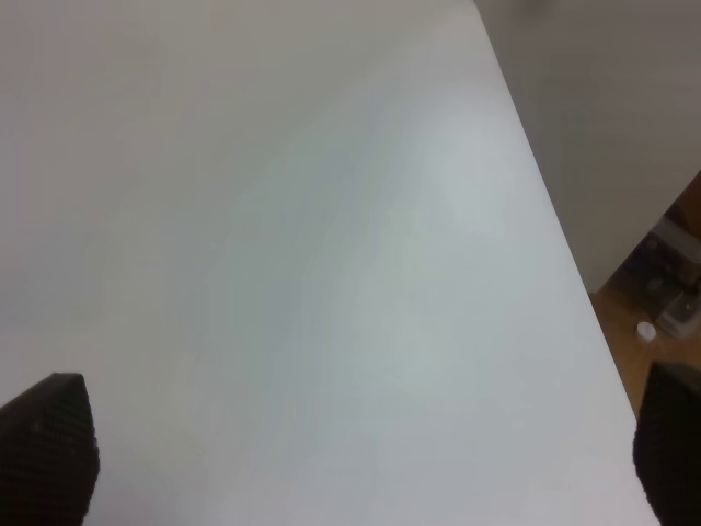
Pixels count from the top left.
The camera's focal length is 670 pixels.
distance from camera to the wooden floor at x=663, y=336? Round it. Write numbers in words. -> sixty-two inches
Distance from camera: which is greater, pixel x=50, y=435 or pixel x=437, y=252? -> pixel x=437, y=252
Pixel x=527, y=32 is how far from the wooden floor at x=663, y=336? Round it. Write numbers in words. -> forty-five inches
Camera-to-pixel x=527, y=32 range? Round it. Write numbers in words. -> twenty-seven inches
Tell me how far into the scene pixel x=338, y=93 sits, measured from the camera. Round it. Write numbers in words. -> nineteen inches
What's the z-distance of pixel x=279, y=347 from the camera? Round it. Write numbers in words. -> fourteen inches
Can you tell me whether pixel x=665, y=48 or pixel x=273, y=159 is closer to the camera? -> pixel x=273, y=159
